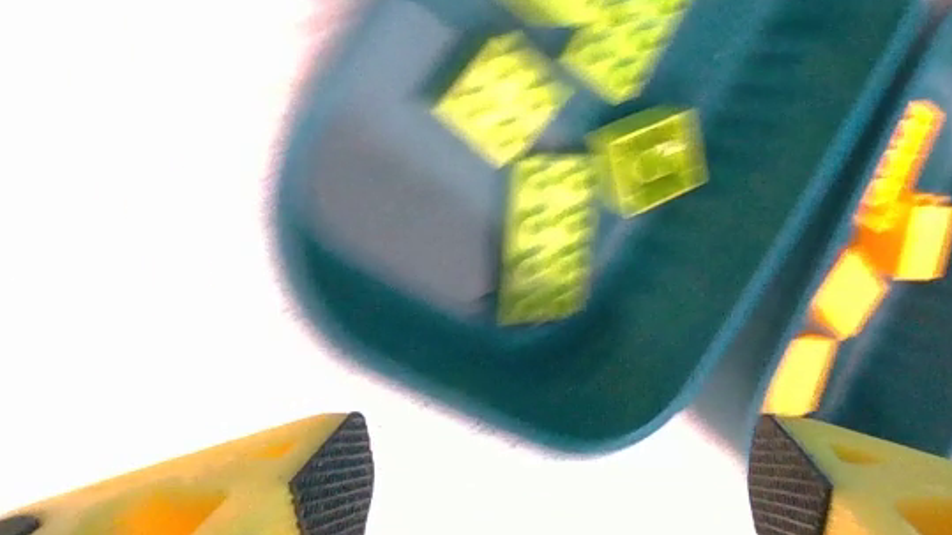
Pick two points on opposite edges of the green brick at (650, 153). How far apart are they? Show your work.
Real size ≈ 3.6 cm
Opposite edges: (636, 113), (666, 200)
Size in pixels = √((666 − 636)² + (200 − 113)²) = 92 px
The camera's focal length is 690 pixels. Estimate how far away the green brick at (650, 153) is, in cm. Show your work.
Depth = focal length × real size / size in pixels = 690 × 3.6 / 92 = 27.0 cm
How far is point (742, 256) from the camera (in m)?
0.253
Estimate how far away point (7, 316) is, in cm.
19.2
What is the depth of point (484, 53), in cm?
22.2
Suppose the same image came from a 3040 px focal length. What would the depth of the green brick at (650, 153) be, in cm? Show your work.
Depth = focal length × real size / size in pixels = 3040 × 3.6 / 92 = 119.0 cm
